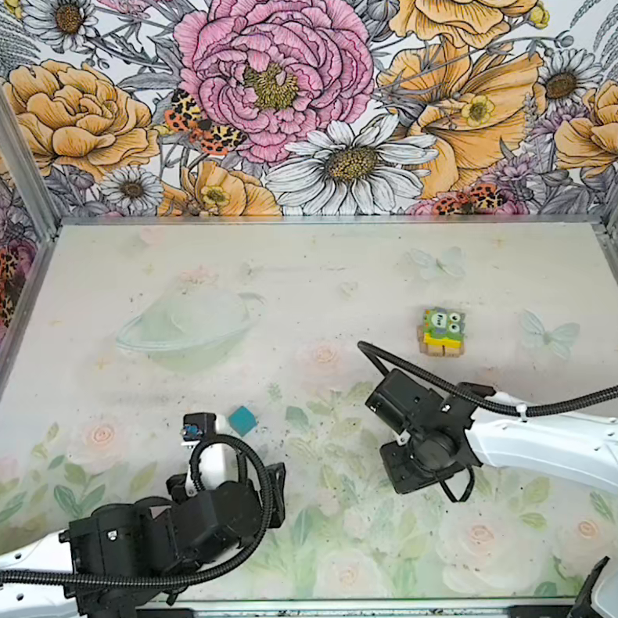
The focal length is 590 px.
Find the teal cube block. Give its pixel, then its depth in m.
(242, 419), 0.934 m
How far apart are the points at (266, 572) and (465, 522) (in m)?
0.29
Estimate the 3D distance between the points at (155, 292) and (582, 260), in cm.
84.3
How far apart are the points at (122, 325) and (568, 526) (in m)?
0.79
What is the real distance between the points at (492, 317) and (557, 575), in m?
0.43
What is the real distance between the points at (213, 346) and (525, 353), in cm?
54.6
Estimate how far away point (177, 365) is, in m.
1.02
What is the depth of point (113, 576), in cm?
52.2
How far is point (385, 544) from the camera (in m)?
0.83
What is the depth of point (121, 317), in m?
1.08
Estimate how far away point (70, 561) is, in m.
0.52
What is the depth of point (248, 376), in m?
1.00
